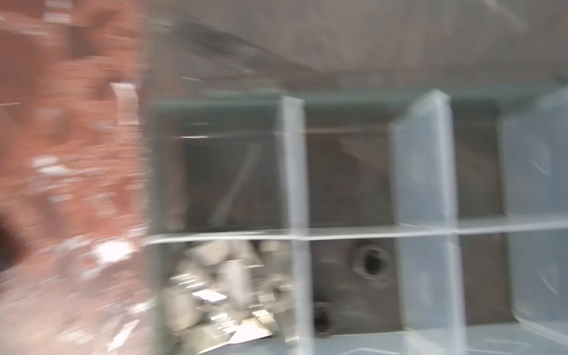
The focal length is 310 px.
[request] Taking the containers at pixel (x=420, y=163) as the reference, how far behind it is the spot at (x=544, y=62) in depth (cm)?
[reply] 4.9
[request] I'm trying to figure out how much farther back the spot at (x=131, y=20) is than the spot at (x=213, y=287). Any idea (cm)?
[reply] 3.4
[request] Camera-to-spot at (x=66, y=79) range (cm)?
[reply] 19.9
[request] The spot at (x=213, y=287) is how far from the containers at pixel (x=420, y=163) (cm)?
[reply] 13.4
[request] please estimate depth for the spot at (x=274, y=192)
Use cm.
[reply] 20.3
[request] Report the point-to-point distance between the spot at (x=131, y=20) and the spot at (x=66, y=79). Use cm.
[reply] 5.7
